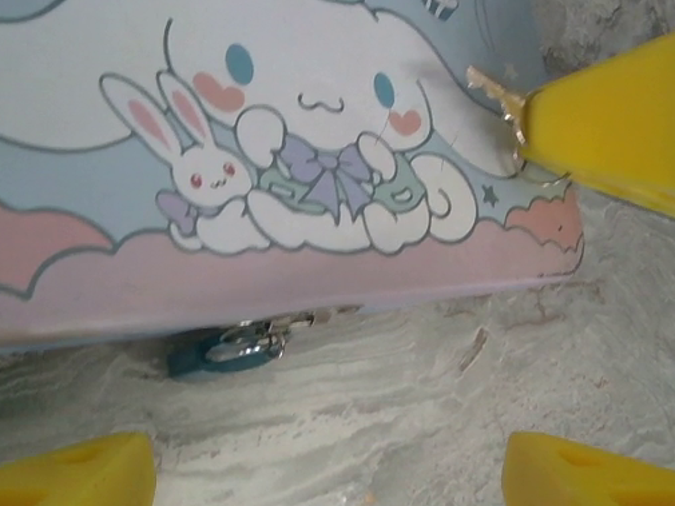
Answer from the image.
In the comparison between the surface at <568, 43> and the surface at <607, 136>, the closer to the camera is the surface at <607, 136>.
